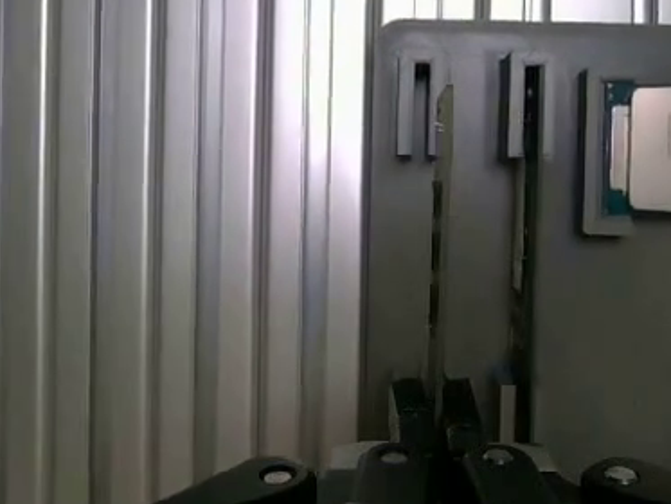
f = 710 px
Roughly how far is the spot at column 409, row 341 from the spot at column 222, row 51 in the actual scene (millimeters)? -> 127 mm
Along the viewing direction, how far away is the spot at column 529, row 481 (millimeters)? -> 101 mm
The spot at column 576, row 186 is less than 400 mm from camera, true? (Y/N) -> Y
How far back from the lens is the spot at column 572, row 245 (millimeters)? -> 249 mm
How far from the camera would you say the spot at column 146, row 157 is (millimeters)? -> 267 mm
